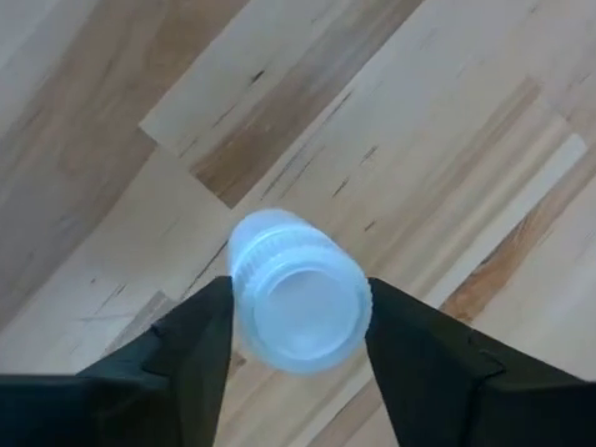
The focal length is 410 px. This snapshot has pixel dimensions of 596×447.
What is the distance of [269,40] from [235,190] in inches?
2.03

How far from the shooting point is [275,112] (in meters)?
0.139

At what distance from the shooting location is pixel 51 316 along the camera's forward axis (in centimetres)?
13.2

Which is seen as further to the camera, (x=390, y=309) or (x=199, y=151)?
(x=199, y=151)

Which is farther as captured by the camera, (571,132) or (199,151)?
(571,132)

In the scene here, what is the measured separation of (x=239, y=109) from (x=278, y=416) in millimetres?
116

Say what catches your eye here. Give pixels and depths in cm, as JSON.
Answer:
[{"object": "white-capped bottle", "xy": [300, 292], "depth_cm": 9.1}]

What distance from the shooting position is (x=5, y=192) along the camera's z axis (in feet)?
0.407

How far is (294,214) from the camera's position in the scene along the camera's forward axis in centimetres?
14.5

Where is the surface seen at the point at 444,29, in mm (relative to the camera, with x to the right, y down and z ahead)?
(52, -69, 148)

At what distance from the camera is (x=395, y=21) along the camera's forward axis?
144mm

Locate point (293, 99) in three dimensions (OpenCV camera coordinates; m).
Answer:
(-0.002, -0.043, 0.140)

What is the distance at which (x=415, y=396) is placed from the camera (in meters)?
0.079

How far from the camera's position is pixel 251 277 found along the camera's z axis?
91 millimetres

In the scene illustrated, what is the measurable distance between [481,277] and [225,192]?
10.6 cm

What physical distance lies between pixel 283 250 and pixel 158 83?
7.7 cm

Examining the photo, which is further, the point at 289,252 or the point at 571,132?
the point at 571,132

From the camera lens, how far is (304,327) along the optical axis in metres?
0.092
